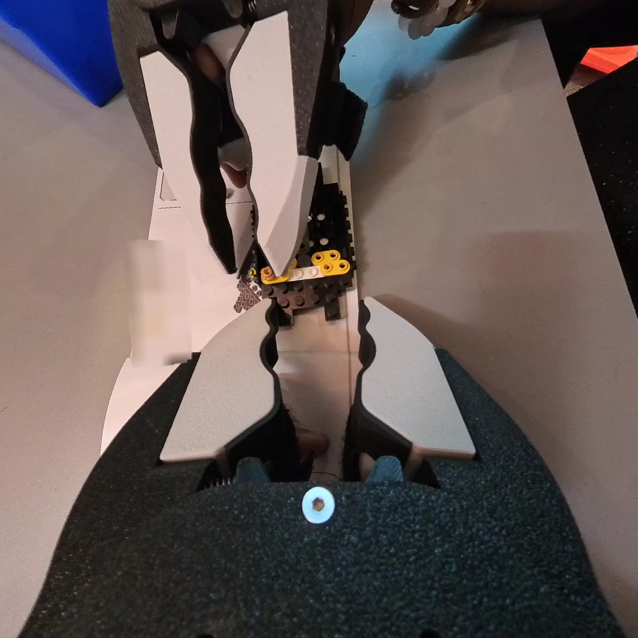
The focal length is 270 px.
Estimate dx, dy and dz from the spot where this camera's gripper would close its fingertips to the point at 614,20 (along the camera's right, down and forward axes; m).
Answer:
(0.219, -0.213, 0.054)

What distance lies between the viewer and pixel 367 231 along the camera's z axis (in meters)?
0.160

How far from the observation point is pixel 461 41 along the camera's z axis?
0.191 m

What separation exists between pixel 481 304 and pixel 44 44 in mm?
302

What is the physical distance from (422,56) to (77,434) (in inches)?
12.75

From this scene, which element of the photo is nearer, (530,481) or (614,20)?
(530,481)

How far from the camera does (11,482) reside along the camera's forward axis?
0.458 feet

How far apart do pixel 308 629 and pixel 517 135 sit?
0.786 ft

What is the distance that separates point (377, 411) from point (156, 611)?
2.12 inches

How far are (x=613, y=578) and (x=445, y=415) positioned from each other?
0.124 m

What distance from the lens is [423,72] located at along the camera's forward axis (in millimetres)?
186

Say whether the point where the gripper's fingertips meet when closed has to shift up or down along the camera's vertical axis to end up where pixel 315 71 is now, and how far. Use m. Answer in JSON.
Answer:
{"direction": "up", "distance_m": 0.074}

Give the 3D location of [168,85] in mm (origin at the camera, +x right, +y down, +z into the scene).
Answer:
(-61, -95, 109)

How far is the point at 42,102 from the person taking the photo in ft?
0.698

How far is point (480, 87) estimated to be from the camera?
17.9cm

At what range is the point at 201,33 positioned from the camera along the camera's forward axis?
0.109 meters

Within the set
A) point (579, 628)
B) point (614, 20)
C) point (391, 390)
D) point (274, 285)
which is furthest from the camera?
point (614, 20)

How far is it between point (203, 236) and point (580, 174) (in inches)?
8.50

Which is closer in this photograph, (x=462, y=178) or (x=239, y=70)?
(x=239, y=70)

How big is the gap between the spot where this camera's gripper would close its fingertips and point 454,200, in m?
0.103

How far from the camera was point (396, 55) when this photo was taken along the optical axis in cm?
19.3

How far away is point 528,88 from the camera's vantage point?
175mm

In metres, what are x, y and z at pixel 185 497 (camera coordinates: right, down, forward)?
(-0.027, 0.036, 0.055)

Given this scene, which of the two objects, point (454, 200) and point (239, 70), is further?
point (454, 200)

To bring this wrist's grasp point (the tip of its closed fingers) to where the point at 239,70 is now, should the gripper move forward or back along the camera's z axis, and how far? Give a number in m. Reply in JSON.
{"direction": "back", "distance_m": 0.047}

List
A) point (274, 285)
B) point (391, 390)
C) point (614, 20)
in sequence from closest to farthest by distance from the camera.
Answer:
point (391, 390), point (274, 285), point (614, 20)

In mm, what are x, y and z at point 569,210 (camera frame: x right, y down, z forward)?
(142, -61, 152)
